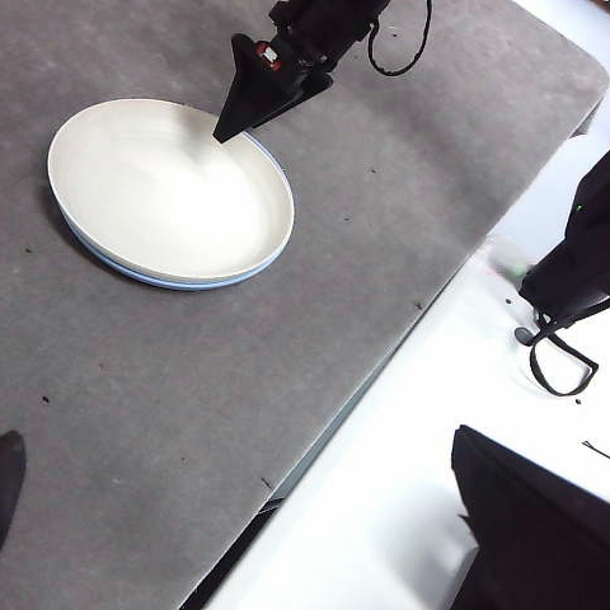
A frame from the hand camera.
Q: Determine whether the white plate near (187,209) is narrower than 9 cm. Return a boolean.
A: False
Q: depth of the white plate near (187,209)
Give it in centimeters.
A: 49.3
